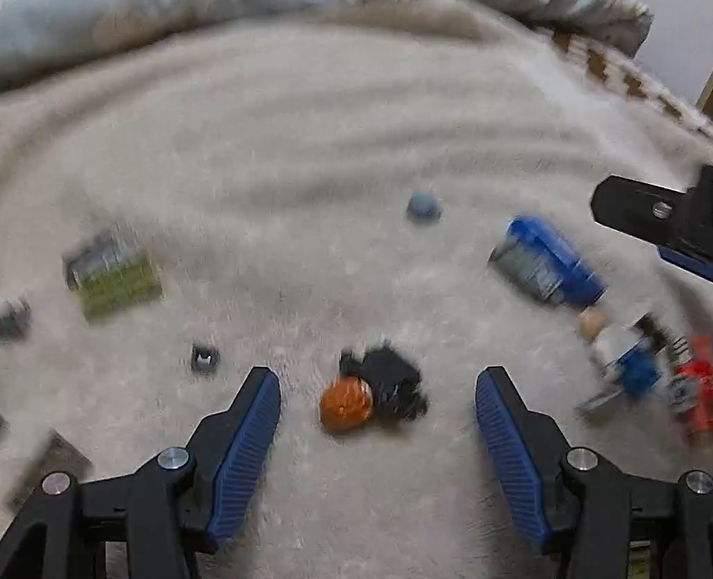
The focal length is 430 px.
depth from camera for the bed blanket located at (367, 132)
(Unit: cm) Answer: about 20.9 cm
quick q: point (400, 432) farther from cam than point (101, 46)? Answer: nope
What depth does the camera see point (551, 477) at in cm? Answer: about 7.2 cm
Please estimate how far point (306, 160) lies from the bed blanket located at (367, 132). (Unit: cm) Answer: about 4.0 cm
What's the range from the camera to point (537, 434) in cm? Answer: about 8.5 cm
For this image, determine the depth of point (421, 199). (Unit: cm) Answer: about 18.0 cm
